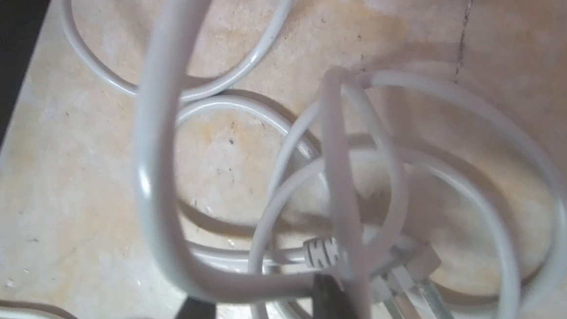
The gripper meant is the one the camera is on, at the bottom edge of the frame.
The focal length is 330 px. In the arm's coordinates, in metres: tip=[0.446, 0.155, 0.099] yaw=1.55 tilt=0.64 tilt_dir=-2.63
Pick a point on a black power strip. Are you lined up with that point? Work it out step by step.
Black power strip: pixel (2, 2)
Spot straight below the gripper: (310, 248)
Error right in the image ~ -0.213 m
Error up in the image ~ 0.135 m
Image right, in the arm's axes = (cos(yaw), sin(yaw)) = (cos(1.55), sin(1.55)) = (0.021, 1.000)
Image up, in the arm's axes = (-sin(yaw), cos(yaw)) = (-1.000, 0.021)
Move = error right * image right + error up * image up = -0.213 * (0.021, 1.000) + 0.135 * (-1.000, 0.021) = (-0.139, -0.210) m
Target = tip + move = (0.446, 0.155) + (-0.139, -0.210) = (0.307, -0.055) m
Length of the move = sqrt((-0.139)**2 + (-0.210)**2) = 0.252 m
Lined up (within 0.02 m)? 0.252 >= 0.02, so no
